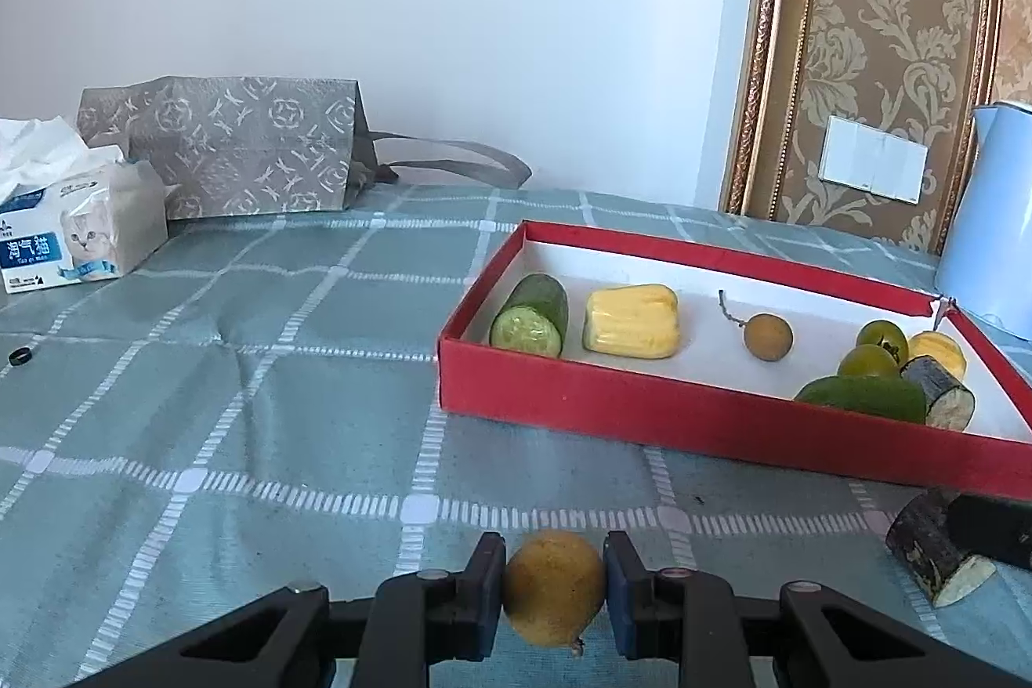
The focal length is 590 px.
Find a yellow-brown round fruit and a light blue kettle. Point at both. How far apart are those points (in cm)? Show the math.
Yellow-brown round fruit: at (552, 583), depth: about 12.5 cm
Light blue kettle: at (1014, 240), depth: about 42.4 cm
Difference across the image: about 49.5 cm
Depth difference = 42.4 - 12.5 = 29.9 cm
Distance = sqrt(difference across the image^2 + depth difference^2) = sqrt(49.5^2 + 29.9^2) = 57.8 cm
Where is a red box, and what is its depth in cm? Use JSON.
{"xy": [709, 399], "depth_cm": 21.7}
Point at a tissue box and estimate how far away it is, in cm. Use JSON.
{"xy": [91, 226], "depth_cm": 30.5}
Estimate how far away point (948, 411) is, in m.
0.251
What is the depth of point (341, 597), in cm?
15.9
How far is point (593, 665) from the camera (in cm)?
15.0
